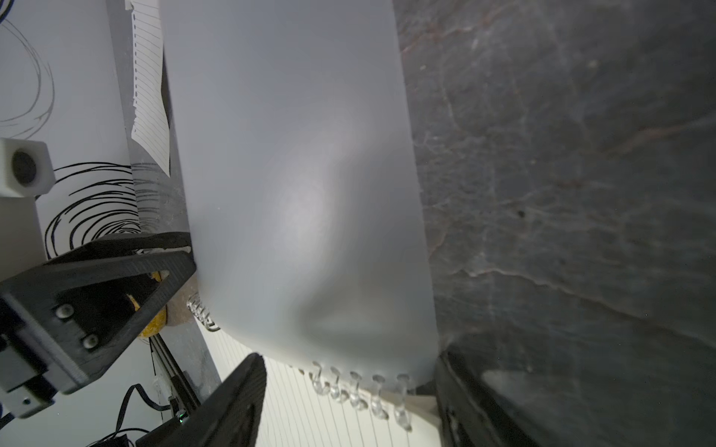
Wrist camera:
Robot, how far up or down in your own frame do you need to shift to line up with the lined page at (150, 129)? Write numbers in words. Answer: up by four centimetres
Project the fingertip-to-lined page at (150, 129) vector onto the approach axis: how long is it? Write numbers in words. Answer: twenty-nine centimetres
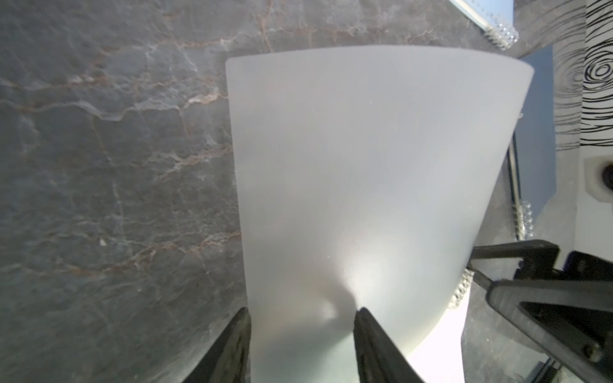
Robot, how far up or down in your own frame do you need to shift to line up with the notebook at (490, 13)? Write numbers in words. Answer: up by fourteen centimetres
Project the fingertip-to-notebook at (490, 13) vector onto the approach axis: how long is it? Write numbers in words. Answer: twenty centimetres
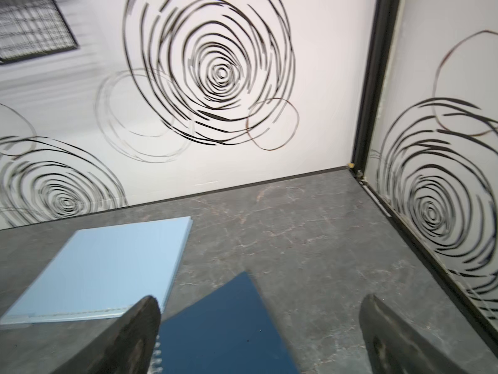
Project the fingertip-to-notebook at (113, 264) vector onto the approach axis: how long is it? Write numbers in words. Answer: twenty-two centimetres
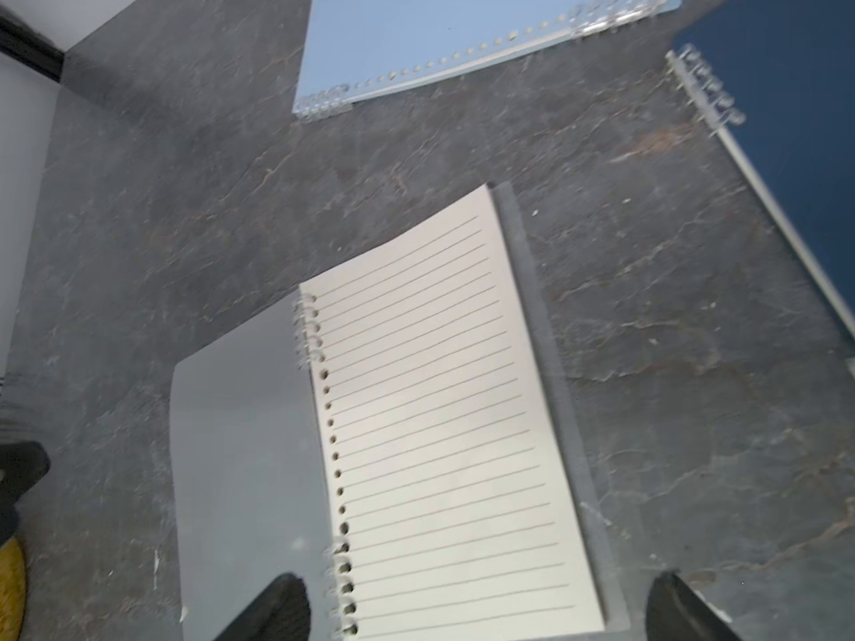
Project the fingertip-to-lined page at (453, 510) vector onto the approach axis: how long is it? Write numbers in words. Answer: eleven centimetres
